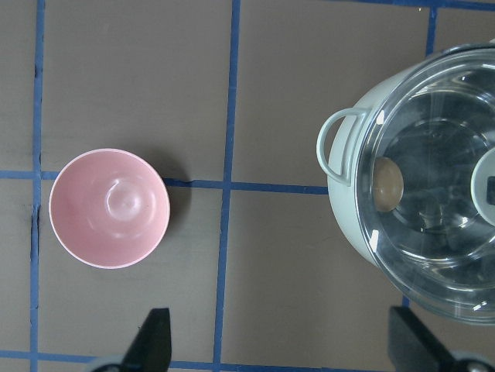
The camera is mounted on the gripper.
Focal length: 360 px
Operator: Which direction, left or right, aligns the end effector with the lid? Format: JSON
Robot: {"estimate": "right"}
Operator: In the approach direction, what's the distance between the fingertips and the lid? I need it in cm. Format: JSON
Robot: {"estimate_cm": 26.1}
